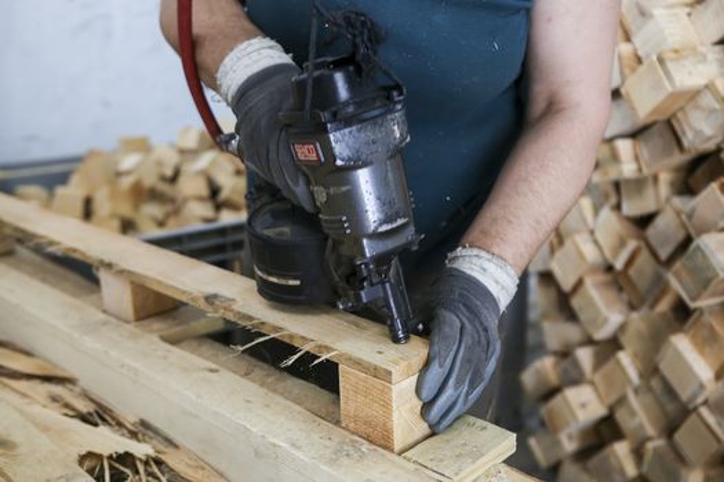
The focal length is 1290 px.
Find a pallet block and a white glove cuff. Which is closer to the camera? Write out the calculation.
Pallet block: at (659, 90), depth ≈ 196.6 cm
White glove cuff: at (247, 64), depth ≈ 151.9 cm
Comparison: 151.9 < 196.6
Closer: white glove cuff
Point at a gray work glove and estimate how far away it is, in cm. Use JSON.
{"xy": [464, 332], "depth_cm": 140.8}
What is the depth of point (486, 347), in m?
1.425
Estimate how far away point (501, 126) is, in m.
1.753
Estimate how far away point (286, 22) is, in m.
1.660
